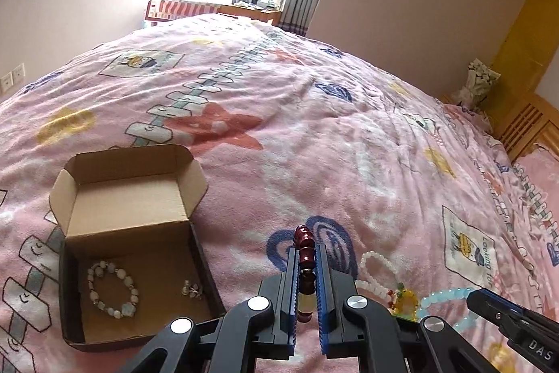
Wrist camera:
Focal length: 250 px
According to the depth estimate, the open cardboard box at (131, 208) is 0.223 m from the camera.
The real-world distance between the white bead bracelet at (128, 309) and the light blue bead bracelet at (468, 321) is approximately 0.453 m.
